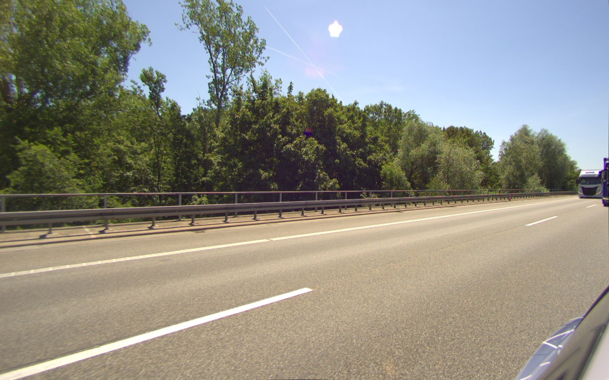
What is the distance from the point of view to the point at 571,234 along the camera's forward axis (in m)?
9.70

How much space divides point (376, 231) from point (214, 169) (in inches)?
616

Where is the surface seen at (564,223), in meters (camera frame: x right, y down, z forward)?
(10.61, 1.43, 12.64)

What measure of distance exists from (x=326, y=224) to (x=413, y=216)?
5.31 meters

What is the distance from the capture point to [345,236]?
9343mm

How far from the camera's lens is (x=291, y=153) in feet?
66.6

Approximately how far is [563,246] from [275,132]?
15.5 metres

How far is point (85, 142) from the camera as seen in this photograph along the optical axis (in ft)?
94.7

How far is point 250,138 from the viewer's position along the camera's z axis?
22.2m

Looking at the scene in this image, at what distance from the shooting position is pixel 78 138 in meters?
26.7

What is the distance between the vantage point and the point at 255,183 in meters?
19.1

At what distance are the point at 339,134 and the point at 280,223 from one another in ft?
51.2

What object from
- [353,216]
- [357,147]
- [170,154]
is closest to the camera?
[353,216]

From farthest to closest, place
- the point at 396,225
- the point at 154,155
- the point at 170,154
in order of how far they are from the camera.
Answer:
the point at 154,155, the point at 170,154, the point at 396,225

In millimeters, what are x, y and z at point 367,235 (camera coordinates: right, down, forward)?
(1980, 1403, 9274)

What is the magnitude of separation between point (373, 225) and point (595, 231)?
7.12 meters

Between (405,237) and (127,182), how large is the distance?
39.4 m

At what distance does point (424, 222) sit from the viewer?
41.8ft

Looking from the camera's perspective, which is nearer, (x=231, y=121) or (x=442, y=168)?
(x=231, y=121)

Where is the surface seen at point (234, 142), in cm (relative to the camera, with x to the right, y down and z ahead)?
(-432, -274, 2065)

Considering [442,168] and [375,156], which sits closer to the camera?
[375,156]

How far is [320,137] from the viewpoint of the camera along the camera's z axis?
78.8ft

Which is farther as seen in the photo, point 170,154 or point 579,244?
point 170,154
